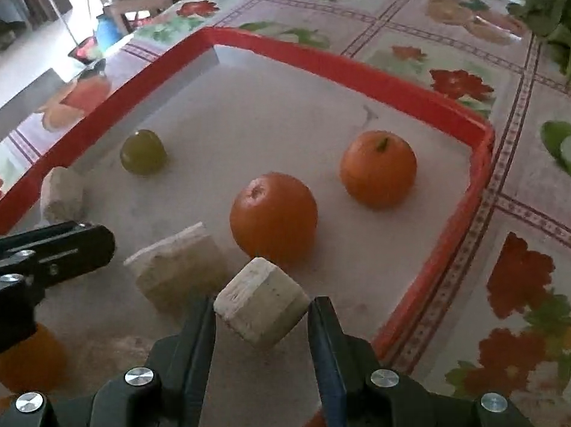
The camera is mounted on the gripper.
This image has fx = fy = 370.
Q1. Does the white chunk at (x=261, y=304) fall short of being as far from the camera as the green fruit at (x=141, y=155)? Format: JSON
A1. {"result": "yes"}

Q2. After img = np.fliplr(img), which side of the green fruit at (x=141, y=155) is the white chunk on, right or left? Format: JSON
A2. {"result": "left"}

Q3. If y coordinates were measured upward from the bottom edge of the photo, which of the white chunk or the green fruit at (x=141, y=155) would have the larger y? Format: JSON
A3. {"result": "the green fruit"}

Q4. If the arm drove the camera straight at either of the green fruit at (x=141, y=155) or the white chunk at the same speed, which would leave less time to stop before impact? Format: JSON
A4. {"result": "the white chunk"}

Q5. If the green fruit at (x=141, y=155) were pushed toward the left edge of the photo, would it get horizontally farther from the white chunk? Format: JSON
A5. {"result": "yes"}

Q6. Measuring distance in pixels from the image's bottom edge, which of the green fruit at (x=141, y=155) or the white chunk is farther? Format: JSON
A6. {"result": "the green fruit"}

